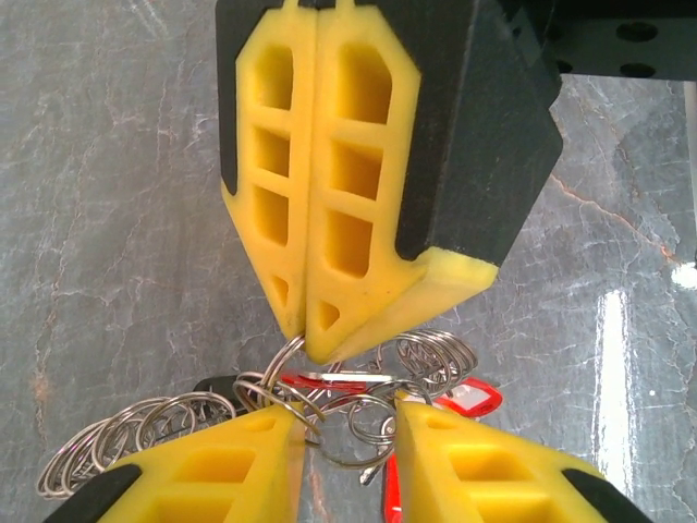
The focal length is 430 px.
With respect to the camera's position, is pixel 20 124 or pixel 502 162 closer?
pixel 502 162

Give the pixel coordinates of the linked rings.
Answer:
[359, 430]

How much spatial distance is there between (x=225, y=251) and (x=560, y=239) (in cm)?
20.5

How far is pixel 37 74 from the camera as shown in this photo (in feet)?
1.264

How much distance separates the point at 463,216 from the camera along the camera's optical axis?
0.215 feet

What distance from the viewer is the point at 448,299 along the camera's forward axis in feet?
0.256

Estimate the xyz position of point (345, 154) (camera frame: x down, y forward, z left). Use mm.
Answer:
(-18, 70, 0)

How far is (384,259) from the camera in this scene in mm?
67

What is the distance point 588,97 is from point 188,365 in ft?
1.014

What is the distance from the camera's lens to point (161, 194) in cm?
30.6

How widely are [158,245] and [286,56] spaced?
0.246 m

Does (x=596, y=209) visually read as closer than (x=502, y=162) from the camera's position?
No

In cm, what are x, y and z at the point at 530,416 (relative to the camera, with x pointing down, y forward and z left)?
(7.7, 21.2, -9.4)

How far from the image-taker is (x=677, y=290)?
0.226m

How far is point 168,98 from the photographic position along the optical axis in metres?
0.346

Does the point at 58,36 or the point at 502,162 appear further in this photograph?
the point at 58,36

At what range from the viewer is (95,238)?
0.981 feet

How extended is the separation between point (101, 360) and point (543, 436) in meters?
0.252
